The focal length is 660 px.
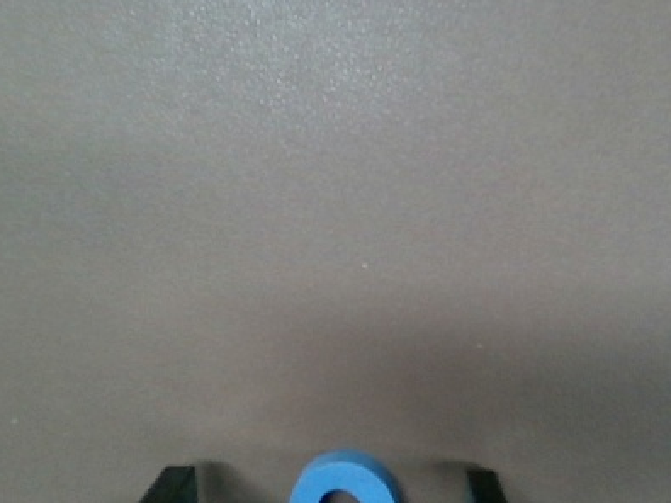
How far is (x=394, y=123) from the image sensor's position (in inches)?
5.93

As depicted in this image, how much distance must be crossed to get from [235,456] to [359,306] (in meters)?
0.048

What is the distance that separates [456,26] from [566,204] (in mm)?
47

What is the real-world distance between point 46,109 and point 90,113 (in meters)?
0.012

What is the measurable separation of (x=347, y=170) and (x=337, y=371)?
47 mm

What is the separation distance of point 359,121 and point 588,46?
0.054 meters

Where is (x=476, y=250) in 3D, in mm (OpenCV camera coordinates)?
(32, 0, 149)

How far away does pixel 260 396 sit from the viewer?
0.524 ft

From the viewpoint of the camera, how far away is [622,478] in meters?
0.146

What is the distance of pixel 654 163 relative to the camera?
0.141 metres

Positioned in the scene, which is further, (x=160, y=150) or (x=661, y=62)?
(x=160, y=150)

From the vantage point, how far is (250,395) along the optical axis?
16.0 cm

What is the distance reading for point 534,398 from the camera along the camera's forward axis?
0.149 m

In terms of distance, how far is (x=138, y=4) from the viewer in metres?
0.160

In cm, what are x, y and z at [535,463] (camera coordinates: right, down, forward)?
(4.7, 4.9, 14.9)

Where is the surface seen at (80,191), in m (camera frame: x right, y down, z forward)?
(-0.062, -0.015, 0.165)

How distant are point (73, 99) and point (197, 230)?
44 millimetres

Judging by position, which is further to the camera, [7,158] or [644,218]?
[7,158]

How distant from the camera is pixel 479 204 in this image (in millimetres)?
148

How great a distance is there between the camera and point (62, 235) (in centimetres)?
16.6
